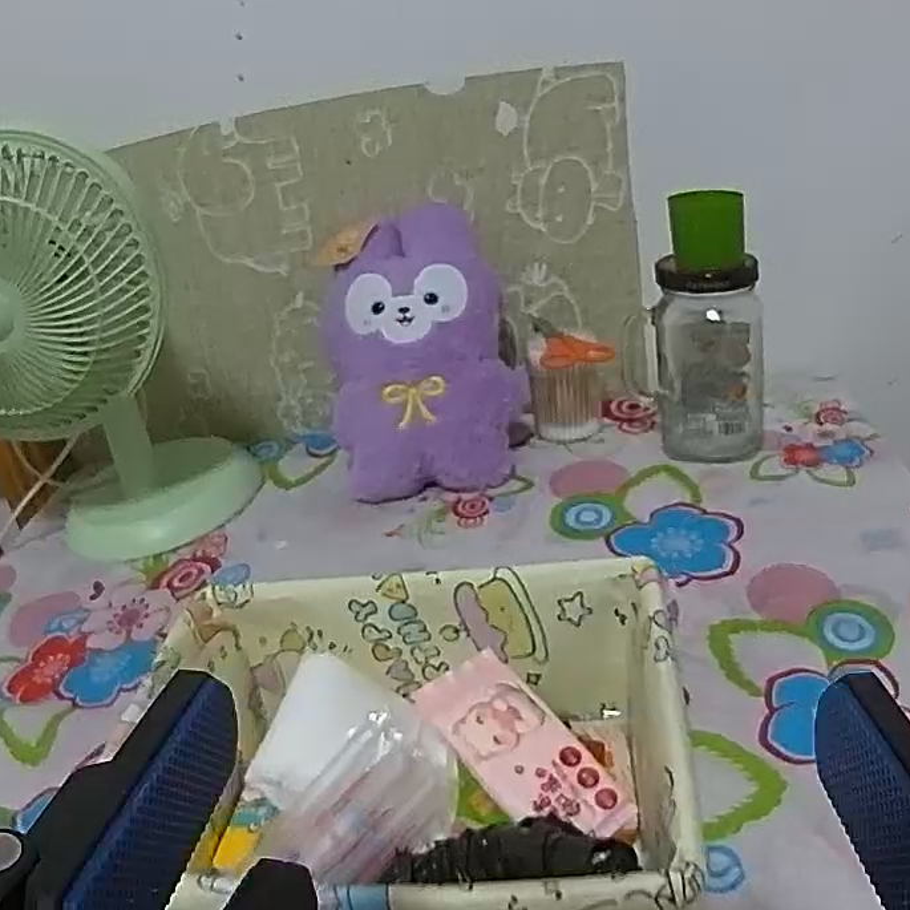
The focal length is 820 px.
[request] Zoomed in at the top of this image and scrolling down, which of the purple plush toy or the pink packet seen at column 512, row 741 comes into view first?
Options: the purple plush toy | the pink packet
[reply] the purple plush toy
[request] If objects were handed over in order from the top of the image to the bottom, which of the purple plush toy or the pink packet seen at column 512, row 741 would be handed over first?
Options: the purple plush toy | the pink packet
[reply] the purple plush toy
